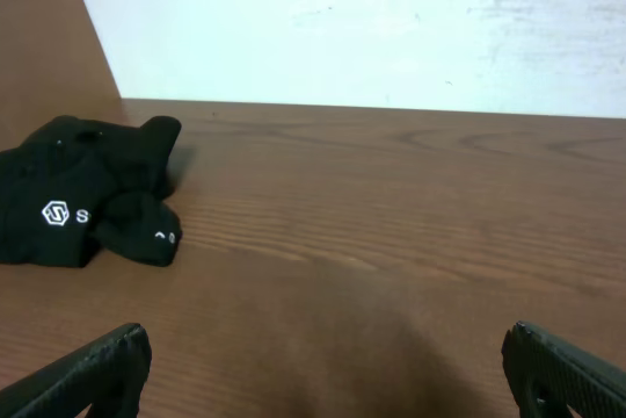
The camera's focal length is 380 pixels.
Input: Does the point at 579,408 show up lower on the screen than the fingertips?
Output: yes
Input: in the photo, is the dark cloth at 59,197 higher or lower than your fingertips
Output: higher
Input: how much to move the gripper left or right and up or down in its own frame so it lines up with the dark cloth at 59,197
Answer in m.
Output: left: 0.247 meters, down: 0.069 meters
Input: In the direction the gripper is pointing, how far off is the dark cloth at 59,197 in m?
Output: roughly 0.241 meters
